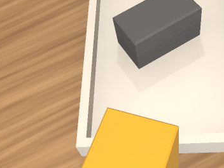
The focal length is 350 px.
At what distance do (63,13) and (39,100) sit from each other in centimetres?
9.1

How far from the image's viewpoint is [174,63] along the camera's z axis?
0.27m

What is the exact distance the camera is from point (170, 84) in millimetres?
255

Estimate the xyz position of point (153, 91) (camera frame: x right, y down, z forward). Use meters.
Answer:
(0.030, 0.005, 0.255)

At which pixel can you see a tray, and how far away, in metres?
[183, 75], 0.257 metres

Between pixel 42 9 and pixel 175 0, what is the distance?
0.13 m

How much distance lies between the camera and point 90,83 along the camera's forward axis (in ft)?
0.83

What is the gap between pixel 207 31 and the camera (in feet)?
0.91

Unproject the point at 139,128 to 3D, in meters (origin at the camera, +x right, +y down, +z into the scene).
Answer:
(0.012, 0.020, 0.159)

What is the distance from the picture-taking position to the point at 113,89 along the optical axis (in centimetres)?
26.1

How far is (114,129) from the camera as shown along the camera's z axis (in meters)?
0.16

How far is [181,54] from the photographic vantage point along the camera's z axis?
268mm

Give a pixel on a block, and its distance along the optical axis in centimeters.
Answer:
(158, 25), 24.7 centimeters

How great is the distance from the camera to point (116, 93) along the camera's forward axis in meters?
0.26
